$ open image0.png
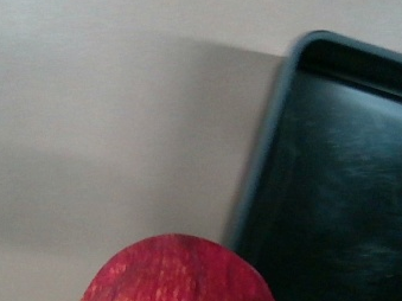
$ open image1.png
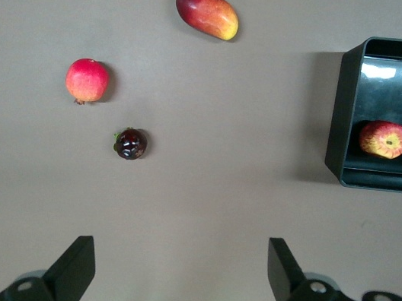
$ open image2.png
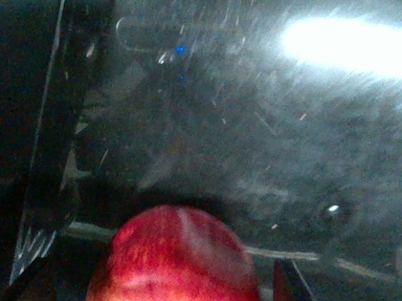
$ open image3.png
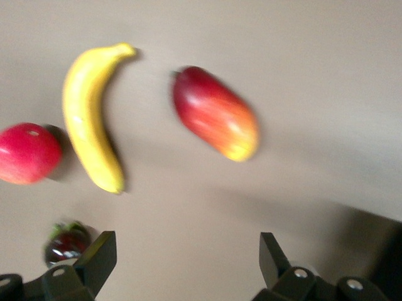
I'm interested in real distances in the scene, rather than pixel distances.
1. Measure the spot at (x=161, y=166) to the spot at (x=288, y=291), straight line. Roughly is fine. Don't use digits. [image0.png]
thirteen centimetres
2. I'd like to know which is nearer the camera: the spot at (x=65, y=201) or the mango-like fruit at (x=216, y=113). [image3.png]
the mango-like fruit at (x=216, y=113)
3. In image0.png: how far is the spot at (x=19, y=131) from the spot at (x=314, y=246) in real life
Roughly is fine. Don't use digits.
twenty-two centimetres
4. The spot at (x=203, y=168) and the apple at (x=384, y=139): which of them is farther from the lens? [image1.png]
the spot at (x=203, y=168)
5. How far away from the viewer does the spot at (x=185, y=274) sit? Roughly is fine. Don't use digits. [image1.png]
sixty-six centimetres
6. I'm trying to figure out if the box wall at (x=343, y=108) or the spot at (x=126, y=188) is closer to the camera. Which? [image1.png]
the box wall at (x=343, y=108)
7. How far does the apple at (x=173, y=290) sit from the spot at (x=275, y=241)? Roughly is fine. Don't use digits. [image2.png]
eight centimetres
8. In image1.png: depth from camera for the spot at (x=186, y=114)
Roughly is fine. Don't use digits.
fifty-eight centimetres
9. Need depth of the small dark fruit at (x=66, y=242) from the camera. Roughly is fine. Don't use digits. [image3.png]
thirty-three centimetres
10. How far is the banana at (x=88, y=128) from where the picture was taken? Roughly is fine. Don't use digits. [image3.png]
thirty centimetres
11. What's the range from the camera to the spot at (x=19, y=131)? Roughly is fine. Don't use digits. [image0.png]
thirty-two centimetres
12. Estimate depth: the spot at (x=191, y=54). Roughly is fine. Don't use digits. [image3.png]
thirty centimetres
